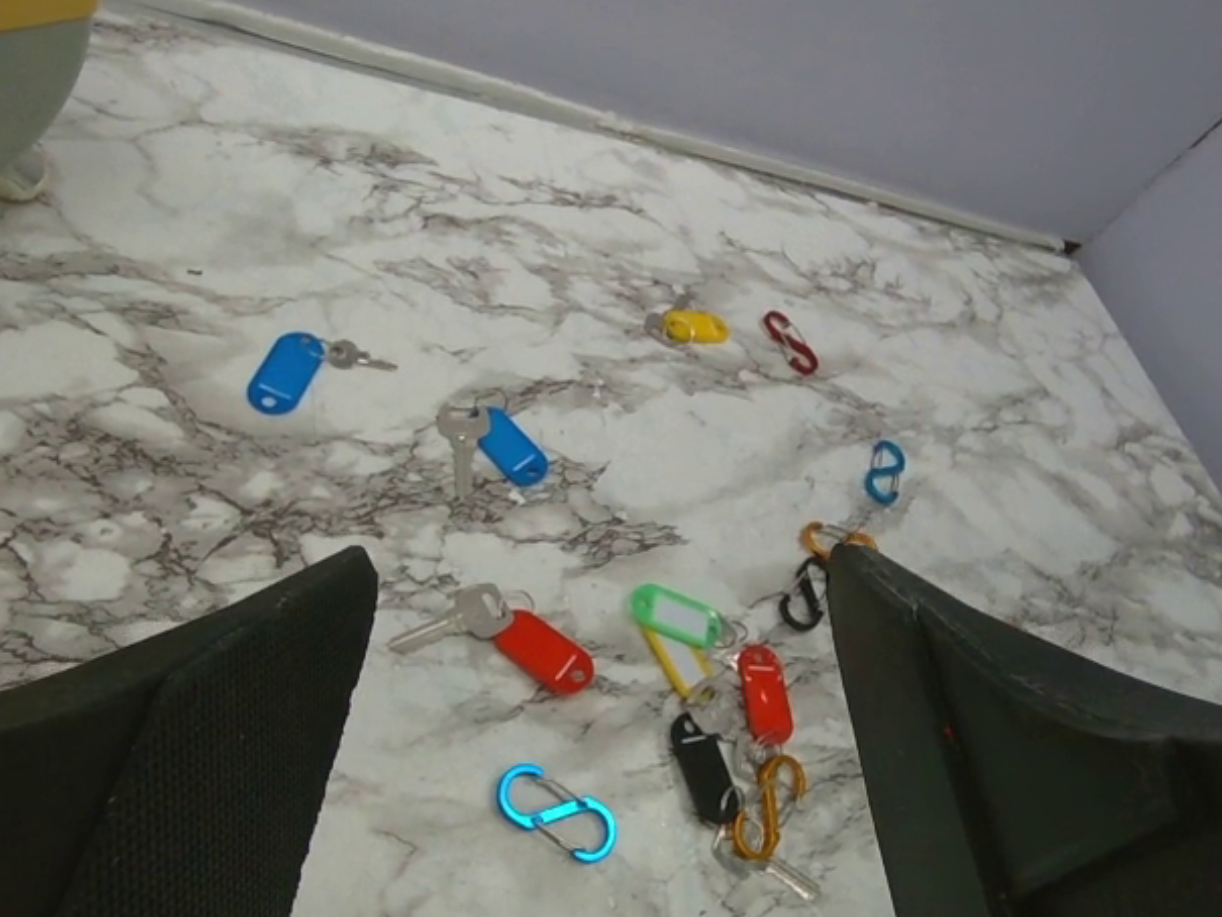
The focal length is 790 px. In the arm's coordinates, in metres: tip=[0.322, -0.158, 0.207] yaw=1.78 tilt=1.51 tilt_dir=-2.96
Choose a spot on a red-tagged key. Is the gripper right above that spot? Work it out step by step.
Red-tagged key: pixel (532, 641)
Going straight down, the gripper lands at: (410, 798)
Offset right in the picture ≈ 0.040 m
Offset up in the picture ≈ 0.066 m
Picture right, in the arm's axes = (cos(yaw), sin(yaw)) = (cos(1.78), sin(1.78)) = (-0.208, 0.978)
Picture up, in the arm's axes = (-sin(yaw), cos(yaw)) = (-0.978, -0.208)
Move = offset right × picture right + offset up × picture up = 0.040 × (-0.208, 0.978) + 0.066 × (-0.978, -0.208) = (-0.073, 0.025) m
Goal = tip + move = (0.322, -0.158) + (-0.073, 0.025) = (0.249, -0.133) m
Distance to move = √((-0.073)² + 0.025²) = 0.077 m
Lined up (within 0.02 m)? 0.077 ≥ 0.02, so no
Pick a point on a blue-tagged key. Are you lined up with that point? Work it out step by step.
Blue-tagged key: pixel (293, 362)
Going straight down, the gripper lands at: (410, 798)
Offset right in the picture ≈ -0.085 m
Offset up in the picture ≈ 0.183 m
Picture right, in the arm's axes = (cos(yaw), sin(yaw)) = (cos(1.78), sin(1.78)) = (-0.208, 0.978)
Picture up, in the arm's axes = (-sin(yaw), cos(yaw)) = (-0.978, -0.208)
Move = offset right × picture right + offset up × picture up = -0.085 × (-0.208, 0.978) + 0.183 × (-0.978, -0.208) = (-0.161, -0.121) m
Goal = tip + move = (0.322, -0.158) + (-0.161, -0.121) = (0.161, -0.279) m
Distance to move = √((-0.161)² + (-0.121)²) = 0.201 m
Lined up (within 0.02 m)? 0.201 ≥ 0.02, so no
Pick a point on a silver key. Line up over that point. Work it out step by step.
Silver key: pixel (477, 610)
Going straight down, the gripper lands at: (410, 798)
Offset right in the picture ≈ 0.015 m
Offset up in the picture ≈ 0.077 m
Picture right, in the arm's axes = (cos(yaw), sin(yaw)) = (cos(1.78), sin(1.78)) = (-0.208, 0.978)
Picture up, in the arm's axes = (-sin(yaw), cos(yaw)) = (-0.978, -0.208)
Move = offset right × picture right + offset up × picture up = 0.015 × (-0.208, 0.978) + 0.077 × (-0.978, -0.208) = (-0.078, -0.001) m
Goal = tip + move = (0.322, -0.158) + (-0.078, -0.001) = (0.244, -0.159) m
Distance to move = √((-0.078)² + (-0.001)²) = 0.078 m
Lined up before moving (within 0.02 m)? 0.078 ≥ 0.02, so no
